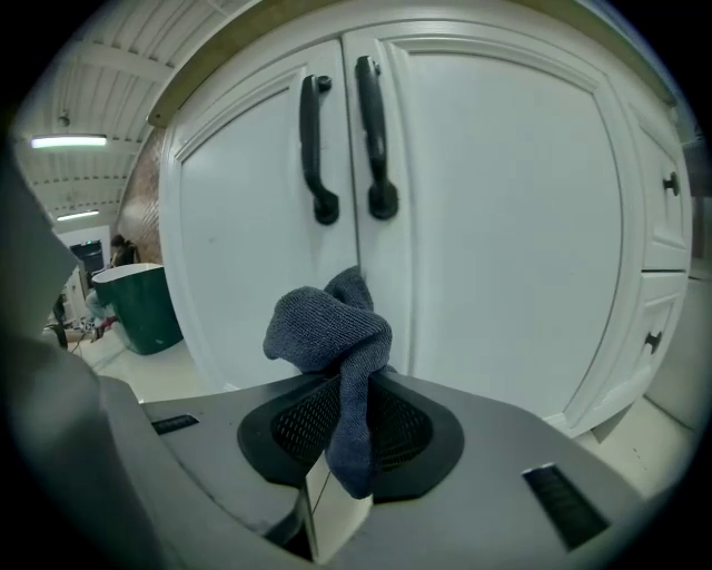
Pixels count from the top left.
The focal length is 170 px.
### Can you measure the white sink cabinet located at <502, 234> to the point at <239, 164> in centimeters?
22.2

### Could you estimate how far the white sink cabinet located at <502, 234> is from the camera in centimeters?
8.3

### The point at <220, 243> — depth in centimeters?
14.9

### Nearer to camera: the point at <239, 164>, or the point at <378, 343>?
point at <378, 343>

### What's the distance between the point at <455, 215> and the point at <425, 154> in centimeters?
4.2

